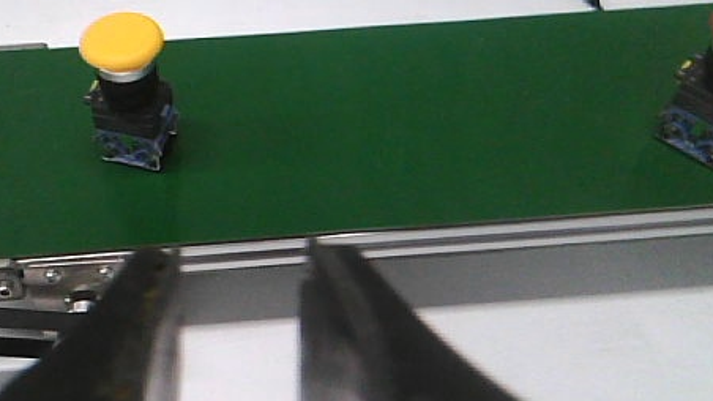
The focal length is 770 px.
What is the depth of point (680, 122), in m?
0.389
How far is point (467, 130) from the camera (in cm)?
40.9
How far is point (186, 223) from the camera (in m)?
0.370
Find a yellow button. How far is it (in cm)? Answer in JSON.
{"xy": [120, 41], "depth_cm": 35.1}
